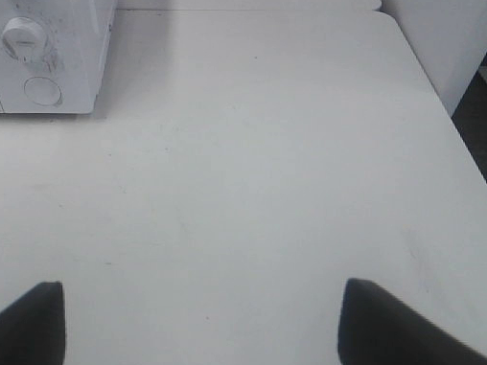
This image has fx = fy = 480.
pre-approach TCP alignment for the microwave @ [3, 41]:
6.7 inches left and 1.7 inches up.
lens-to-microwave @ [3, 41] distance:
16.8 inches.
